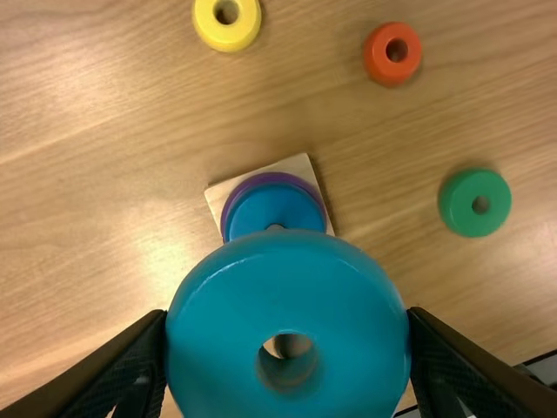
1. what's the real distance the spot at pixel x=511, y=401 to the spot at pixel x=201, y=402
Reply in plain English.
Taking depth into account, the spot at pixel x=511, y=401 and the spot at pixel x=201, y=402 are 6.3 cm apart.
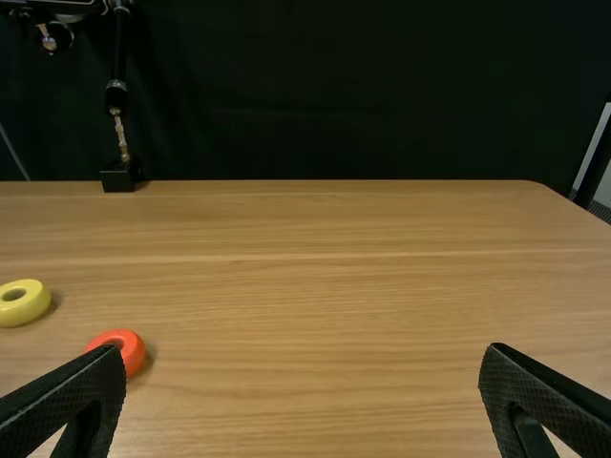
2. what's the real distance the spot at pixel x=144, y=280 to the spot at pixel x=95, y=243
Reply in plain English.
Taking depth into account, the spot at pixel x=144, y=280 and the spot at pixel x=95, y=243 are 10.8 cm apart.
